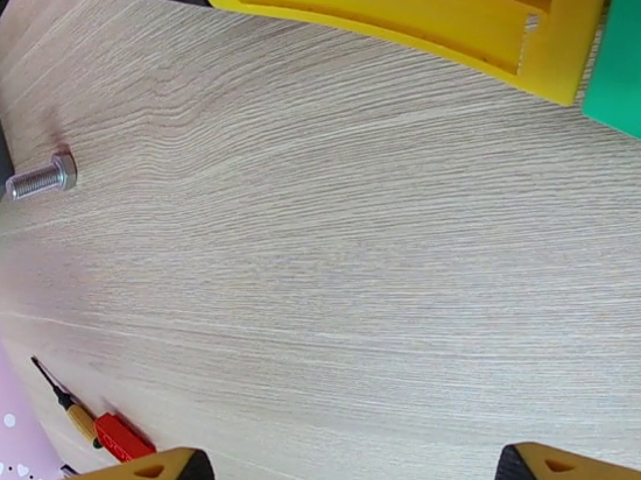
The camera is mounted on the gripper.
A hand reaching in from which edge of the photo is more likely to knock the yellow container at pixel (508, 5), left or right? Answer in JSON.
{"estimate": "right"}
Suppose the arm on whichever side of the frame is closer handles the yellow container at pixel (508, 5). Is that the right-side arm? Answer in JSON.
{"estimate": "yes"}
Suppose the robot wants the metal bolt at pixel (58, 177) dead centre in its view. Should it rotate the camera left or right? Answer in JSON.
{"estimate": "left"}
